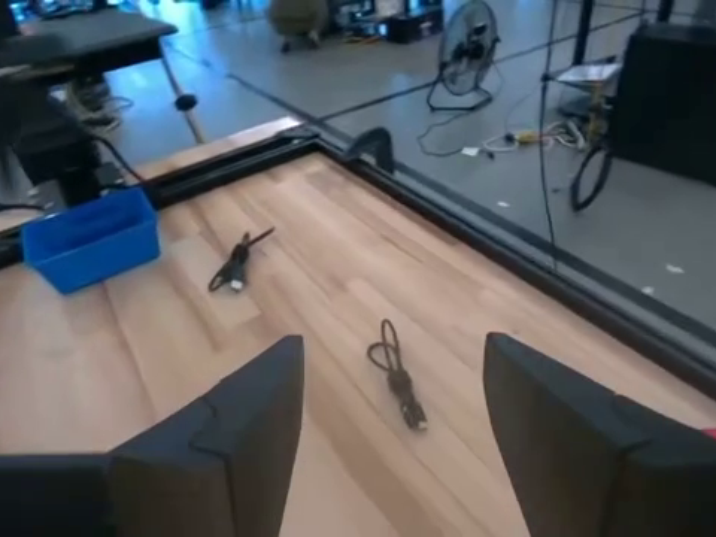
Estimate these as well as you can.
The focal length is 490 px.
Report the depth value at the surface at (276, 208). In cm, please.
The surface at (276, 208) sits about 69.8 cm away.
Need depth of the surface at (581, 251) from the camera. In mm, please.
Looks like 1887 mm.
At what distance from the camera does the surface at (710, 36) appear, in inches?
About 77.4 in.
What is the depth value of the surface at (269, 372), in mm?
It's roughly 82 mm from the lens.
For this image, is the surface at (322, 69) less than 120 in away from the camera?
No
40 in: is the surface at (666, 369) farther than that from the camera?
No
